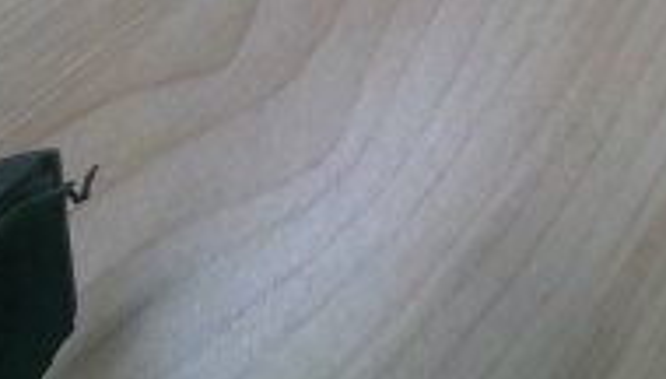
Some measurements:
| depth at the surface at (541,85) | 134 mm |
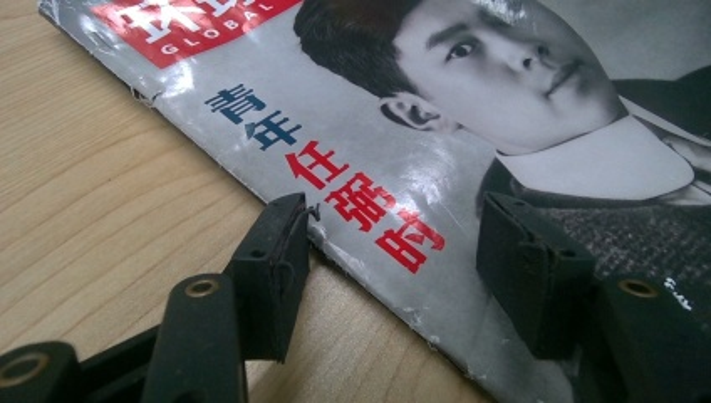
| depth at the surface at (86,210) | 114 mm |
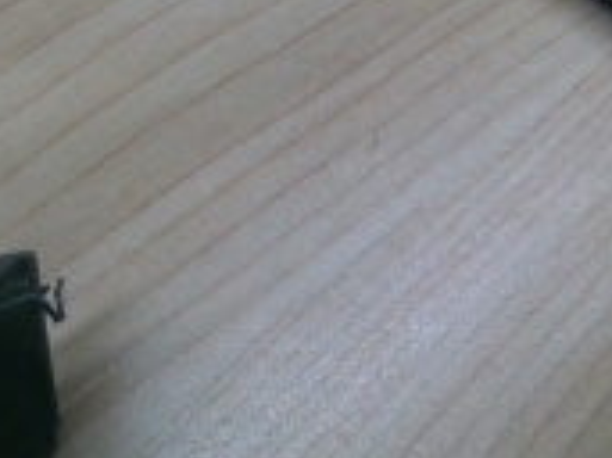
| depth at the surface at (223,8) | 126 mm |
